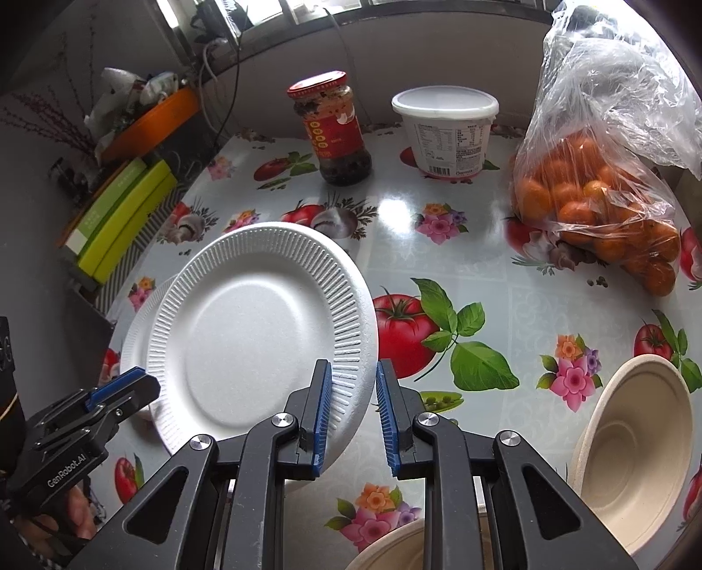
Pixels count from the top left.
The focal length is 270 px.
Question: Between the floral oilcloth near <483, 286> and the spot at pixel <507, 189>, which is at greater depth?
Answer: The spot at pixel <507, 189>.

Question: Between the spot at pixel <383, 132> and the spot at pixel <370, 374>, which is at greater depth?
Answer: The spot at pixel <383, 132>.

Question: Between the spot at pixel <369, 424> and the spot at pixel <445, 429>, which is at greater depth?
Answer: The spot at pixel <369, 424>.

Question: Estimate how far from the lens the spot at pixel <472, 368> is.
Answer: 17 cm.

